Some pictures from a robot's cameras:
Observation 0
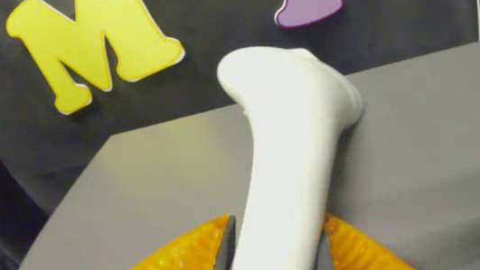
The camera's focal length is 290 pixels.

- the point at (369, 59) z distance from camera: 522 mm.
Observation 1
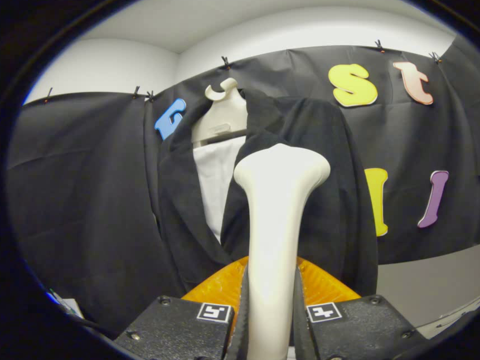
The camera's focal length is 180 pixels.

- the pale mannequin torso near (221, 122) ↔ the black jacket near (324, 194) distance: 233 mm.
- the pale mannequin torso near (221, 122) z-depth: 323 mm.
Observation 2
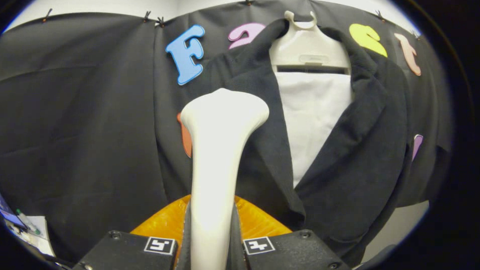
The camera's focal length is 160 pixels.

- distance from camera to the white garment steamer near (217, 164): 121 mm.
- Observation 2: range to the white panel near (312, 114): 225 mm.
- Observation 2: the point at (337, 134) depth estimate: 193 mm.
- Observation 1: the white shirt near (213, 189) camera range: 313 mm.
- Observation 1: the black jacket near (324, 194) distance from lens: 222 mm.
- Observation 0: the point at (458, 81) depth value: 185 mm.
